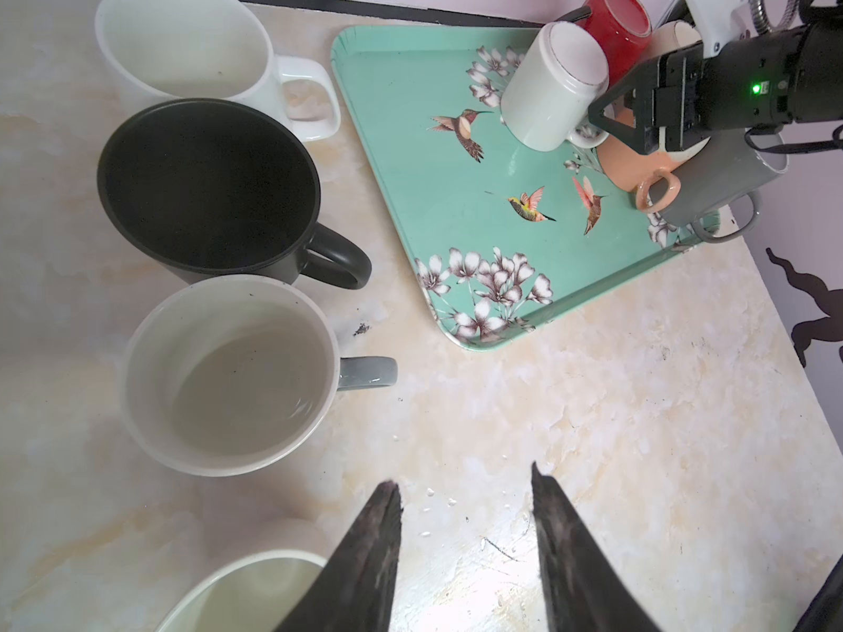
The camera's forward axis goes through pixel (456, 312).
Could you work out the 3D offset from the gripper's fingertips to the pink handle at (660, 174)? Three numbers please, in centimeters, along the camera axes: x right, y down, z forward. 22.1, -18.3, 30.3
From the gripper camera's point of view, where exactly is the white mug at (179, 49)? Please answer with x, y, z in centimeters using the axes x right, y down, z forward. -16.9, -13.9, 20.8
